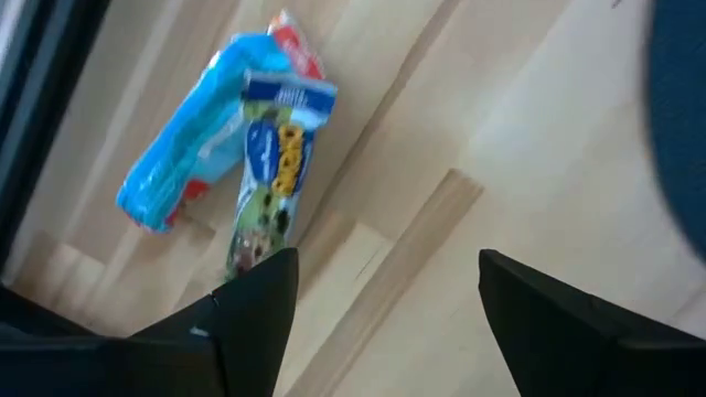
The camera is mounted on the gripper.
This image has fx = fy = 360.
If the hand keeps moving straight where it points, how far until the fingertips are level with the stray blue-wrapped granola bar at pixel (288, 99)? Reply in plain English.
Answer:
The fingertips would draw level with the stray blue-wrapped granola bar at pixel (288, 99) after a forward move of 6.4 cm.
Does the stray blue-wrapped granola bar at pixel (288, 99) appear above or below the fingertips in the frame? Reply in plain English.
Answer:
In the frame, the stray blue-wrapped granola bar at pixel (288, 99) is above the fingertips.
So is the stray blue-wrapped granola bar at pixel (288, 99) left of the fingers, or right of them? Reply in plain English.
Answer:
To grasp the stray blue-wrapped granola bar at pixel (288, 99), the jaws have to slide left.
